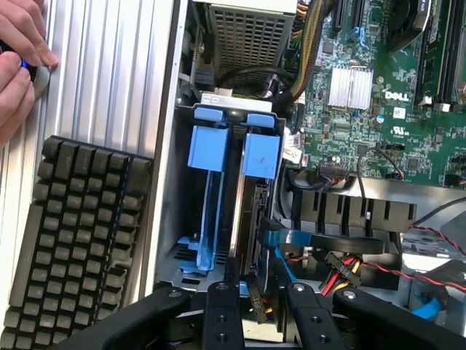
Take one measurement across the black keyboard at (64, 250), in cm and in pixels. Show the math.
True size ≈ 12.0 cm
Edges: (23, 241), (130, 266)
Apparent size = √((130 − 23)² + (266 − 241)²) = 110 px
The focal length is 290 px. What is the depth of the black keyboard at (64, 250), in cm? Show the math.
Depth = focal length × true size / apparent size = 290 × 12.0 / 110 = 31.6 cm
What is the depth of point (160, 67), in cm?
33.8
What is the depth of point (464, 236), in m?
0.261
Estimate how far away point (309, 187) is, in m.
0.316
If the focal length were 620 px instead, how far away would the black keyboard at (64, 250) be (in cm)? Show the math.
Depth = focal length × true size / apparent size = 620 × 12.0 / 110 = 67.6 cm
